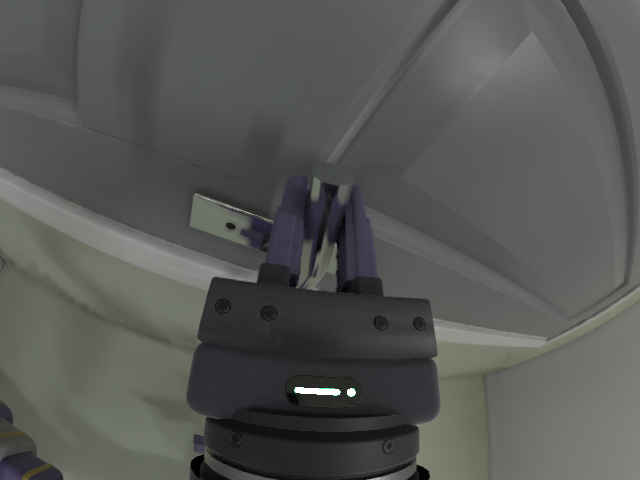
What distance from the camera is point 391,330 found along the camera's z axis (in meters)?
0.067

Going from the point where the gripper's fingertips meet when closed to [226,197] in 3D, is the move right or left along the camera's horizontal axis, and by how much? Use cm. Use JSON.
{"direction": "left", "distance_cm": 7.0}

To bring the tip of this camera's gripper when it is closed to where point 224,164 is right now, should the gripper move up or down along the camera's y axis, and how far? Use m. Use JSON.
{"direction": "up", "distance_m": 0.025}

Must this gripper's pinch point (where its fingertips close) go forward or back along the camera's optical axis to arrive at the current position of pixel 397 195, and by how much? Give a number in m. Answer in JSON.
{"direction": "forward", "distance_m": 0.049}

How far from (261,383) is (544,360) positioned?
5.435 ft

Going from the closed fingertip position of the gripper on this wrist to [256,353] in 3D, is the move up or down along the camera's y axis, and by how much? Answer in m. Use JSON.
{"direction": "down", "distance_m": 0.053}

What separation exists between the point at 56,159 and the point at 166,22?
17.9 centimetres

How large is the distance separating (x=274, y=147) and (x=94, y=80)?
136 millimetres

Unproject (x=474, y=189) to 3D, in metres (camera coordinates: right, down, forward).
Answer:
(0.115, -0.037, 0.161)

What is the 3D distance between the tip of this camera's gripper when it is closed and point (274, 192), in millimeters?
55

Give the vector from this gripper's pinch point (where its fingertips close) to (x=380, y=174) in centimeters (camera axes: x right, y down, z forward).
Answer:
(3.9, -1.9, 3.4)

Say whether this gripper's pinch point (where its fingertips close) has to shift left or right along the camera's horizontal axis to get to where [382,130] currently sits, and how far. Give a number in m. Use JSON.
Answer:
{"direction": "right", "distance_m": 0.036}

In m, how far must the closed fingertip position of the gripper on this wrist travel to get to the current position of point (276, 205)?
0.062

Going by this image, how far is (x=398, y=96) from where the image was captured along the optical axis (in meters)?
0.123

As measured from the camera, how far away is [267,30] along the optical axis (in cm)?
8.8

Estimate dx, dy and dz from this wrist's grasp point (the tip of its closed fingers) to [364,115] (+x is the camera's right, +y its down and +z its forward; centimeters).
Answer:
(2.4, -4.6, 0.3)

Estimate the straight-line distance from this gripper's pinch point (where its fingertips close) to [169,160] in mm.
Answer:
112

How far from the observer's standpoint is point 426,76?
4.32 inches

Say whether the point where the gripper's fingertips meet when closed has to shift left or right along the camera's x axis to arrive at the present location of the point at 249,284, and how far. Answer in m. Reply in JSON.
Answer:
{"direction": "left", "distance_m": 0.022}

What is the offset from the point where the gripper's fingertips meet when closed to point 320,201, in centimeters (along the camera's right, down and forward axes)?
(-0.2, 1.0, -3.4)
